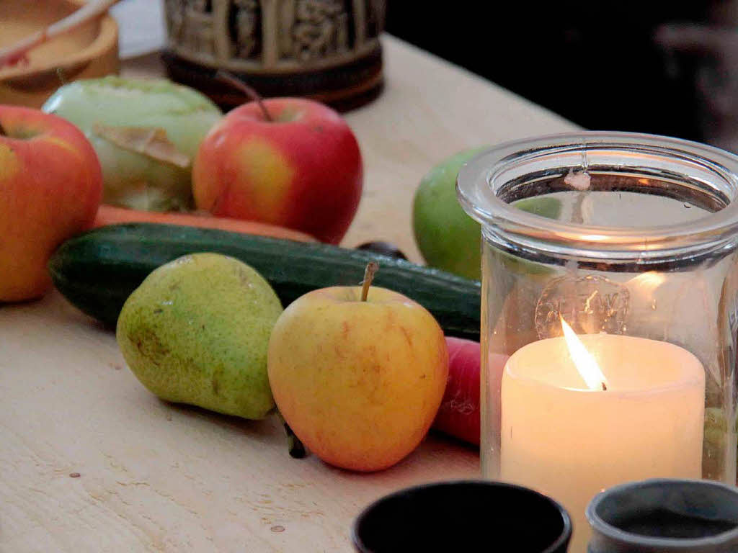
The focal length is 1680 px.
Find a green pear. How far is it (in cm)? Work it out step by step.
Pixel: (203, 335)
Opposite edges: (153, 273), (267, 412)
Apparent size = sqrt((267 - 153)**2 + (412 - 273)**2) = 180 px
Physical size ~ 7.4 cm
Depth = focal length * physical size / apparent size = 1680 * 7.4 / 180 = 69.1 cm
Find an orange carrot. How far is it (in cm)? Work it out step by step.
Pixel: (196, 221)
Opposite edges: (99, 212), (316, 241)
Apparent size = sqrt((316 - 99)**2 + (241 - 212)**2) = 219 px
Physical size ~ 10.6 cm
Depth = focal length * physical size / apparent size = 1680 * 10.6 / 219 = 81.3 cm
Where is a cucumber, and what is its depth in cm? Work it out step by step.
Pixel: (279, 261)
Opposite edges: (55, 255), (480, 287)
Apparent size = sqrt((480 - 55)**2 + (287 - 255)**2) = 426 px
Physical size ~ 19.3 cm
Depth = focal length * physical size / apparent size = 1680 * 19.3 / 426 = 76.1 cm
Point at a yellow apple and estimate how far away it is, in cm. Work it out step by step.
Pixel: (357, 374)
Opposite edges: (314, 290), (400, 459)
Apparent size = sqrt((400 - 314)**2 + (459 - 290)**2) = 190 px
Physical size ~ 7.3 cm
Depth = focal length * physical size / apparent size = 1680 * 7.3 / 190 = 64.5 cm
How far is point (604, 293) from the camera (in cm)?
60.3
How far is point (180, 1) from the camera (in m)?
1.00
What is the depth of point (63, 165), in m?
0.77
